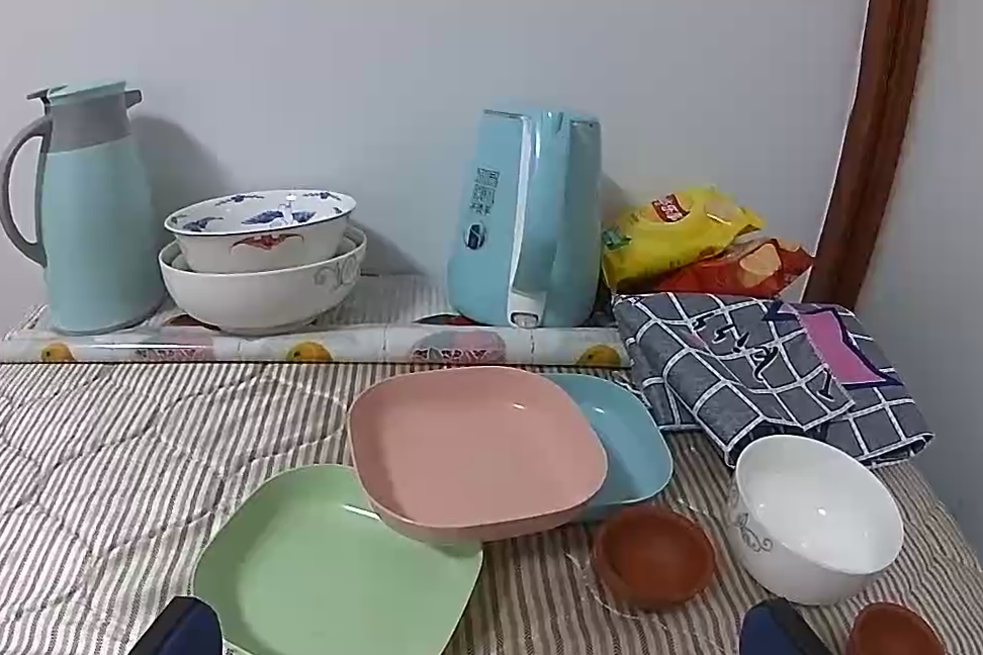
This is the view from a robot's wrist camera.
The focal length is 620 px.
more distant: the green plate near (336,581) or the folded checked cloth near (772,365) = folded checked cloth
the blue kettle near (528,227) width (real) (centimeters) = 13.2
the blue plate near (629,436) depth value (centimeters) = 44.8
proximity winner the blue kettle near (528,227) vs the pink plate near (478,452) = pink plate
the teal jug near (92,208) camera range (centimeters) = 46.4
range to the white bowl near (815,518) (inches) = 14.9
